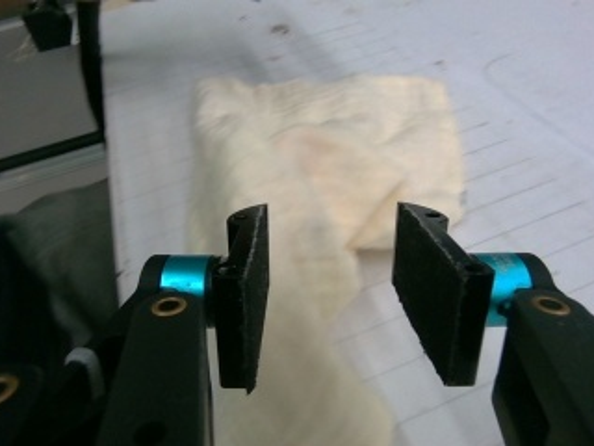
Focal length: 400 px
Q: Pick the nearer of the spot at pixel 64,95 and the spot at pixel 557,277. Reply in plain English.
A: It's the spot at pixel 557,277.
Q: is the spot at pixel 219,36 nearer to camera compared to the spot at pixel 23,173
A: yes
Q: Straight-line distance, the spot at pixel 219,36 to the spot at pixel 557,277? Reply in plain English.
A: It comes to 13.6 in.
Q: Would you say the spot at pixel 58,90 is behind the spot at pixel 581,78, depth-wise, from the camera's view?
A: yes
